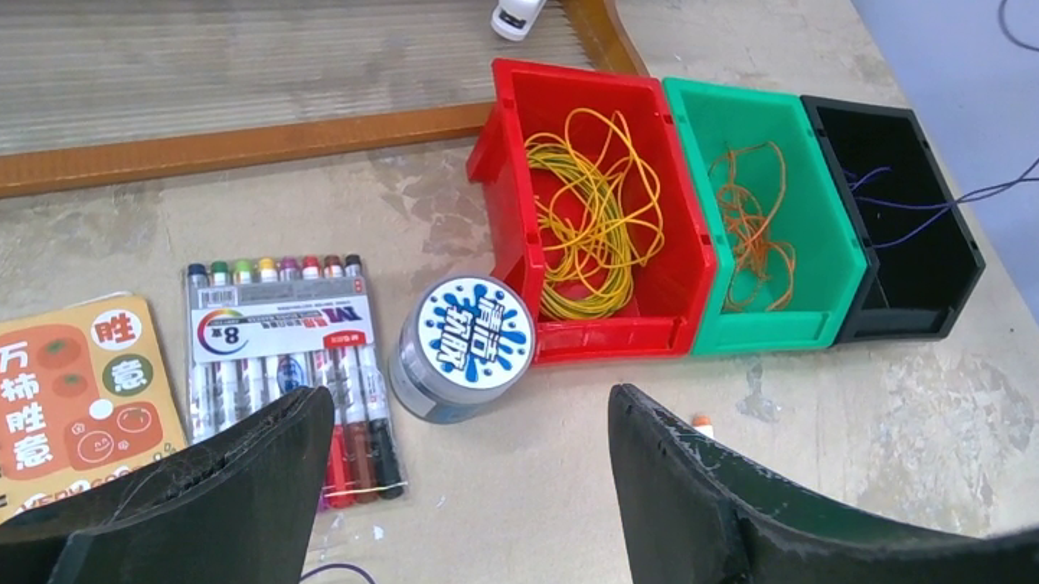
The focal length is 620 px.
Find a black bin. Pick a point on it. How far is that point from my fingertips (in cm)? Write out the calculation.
Where the fingertips would meet: at (467, 399), depth ≈ 14.8 cm
Black bin: at (940, 232), depth ≈ 47.1 cm
Forward = object depth − fingertip depth = 47.1 − 14.8 = 32.3 cm
Right of the fingertips ≈ 34.5 cm
Down from the fingertips ≈ -7.2 cm
Total distance = √(forward² + right² + down²) = √(32.3² + 34.5² + (-7.2)²) = 47.8 cm
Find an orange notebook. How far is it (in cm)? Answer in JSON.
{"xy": [62, 397], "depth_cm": 29.0}
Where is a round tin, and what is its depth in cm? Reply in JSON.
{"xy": [460, 348], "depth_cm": 30.2}
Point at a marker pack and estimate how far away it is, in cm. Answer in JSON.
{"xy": [284, 361], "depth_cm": 32.8}
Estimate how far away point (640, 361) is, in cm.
41.5
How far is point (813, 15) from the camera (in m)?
0.66
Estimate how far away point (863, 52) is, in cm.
66.2
